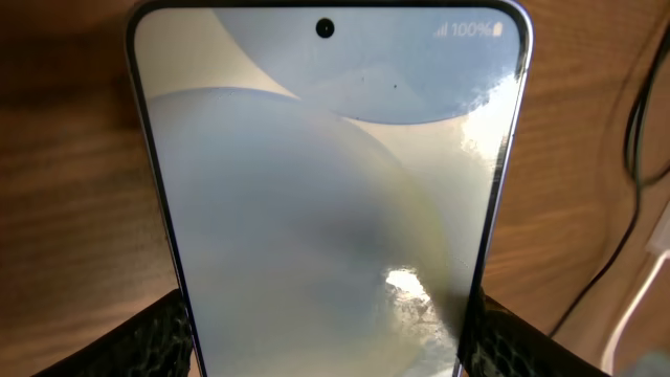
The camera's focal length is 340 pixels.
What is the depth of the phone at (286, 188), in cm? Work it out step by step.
Physical size: about 7.3 cm
Edges: (157, 188), (500, 188)
Size in the image = 500 - 157 = 343 px
Depth = focal length * physical size / size in the image = 340 * 7.3 / 343 = 7.2 cm
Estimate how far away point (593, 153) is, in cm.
28.2
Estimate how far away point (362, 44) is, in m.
0.06
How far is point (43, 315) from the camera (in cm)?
13.0
